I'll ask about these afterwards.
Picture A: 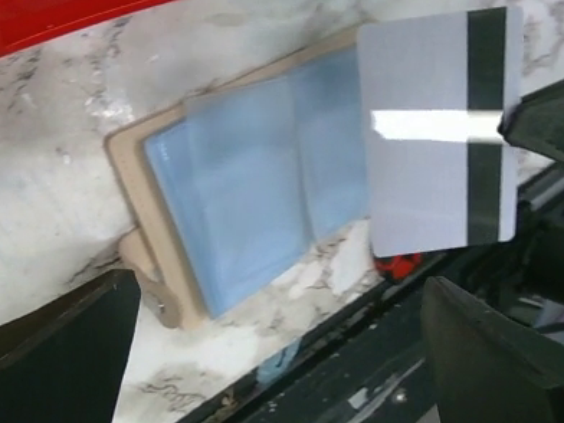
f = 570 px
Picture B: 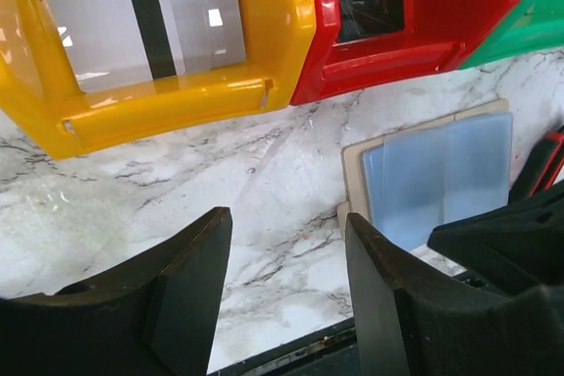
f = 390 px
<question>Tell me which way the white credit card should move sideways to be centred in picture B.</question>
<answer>right</answer>
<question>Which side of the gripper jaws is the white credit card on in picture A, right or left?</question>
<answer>right</answer>
